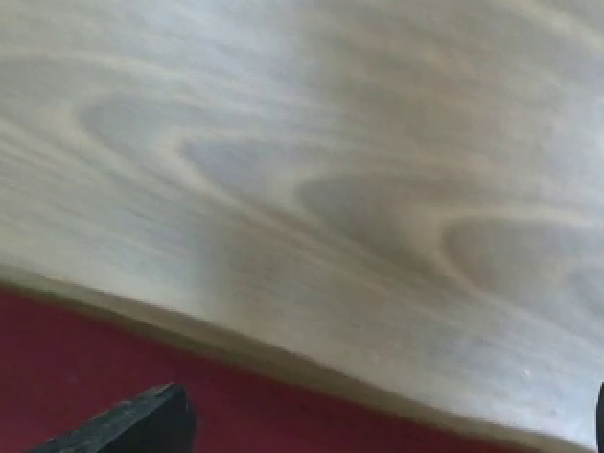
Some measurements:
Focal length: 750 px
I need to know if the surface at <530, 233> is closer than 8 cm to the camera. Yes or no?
no
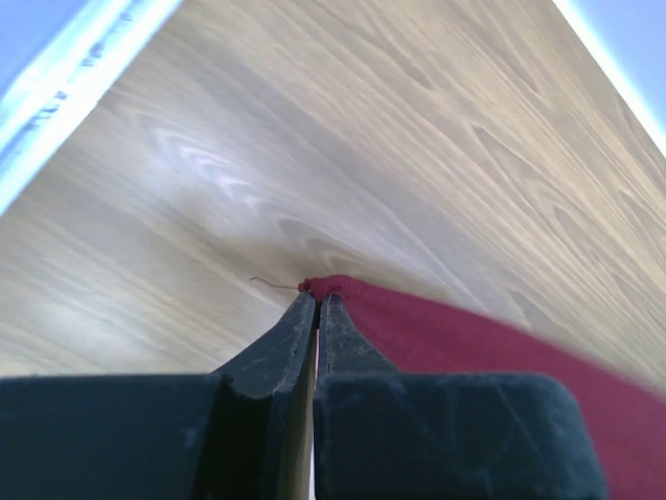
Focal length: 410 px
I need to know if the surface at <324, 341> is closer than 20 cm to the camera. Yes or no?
yes
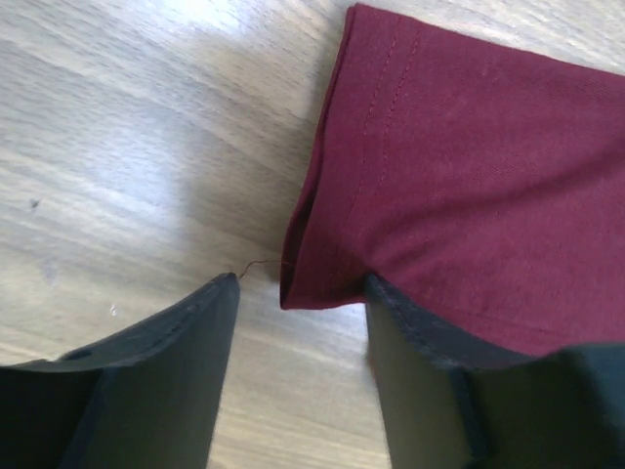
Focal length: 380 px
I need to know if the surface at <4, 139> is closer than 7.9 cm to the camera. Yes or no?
no
